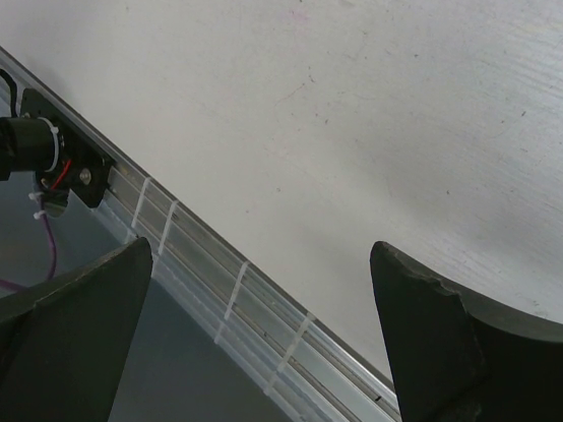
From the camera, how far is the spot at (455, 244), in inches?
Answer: 9.7 inches
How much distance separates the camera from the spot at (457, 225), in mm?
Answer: 245 millimeters
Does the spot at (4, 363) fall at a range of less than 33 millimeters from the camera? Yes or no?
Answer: no
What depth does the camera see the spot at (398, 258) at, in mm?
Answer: 122 millimeters
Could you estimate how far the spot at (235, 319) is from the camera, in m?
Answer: 0.363 meters
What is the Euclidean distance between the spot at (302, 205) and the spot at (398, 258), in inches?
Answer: 7.3 inches
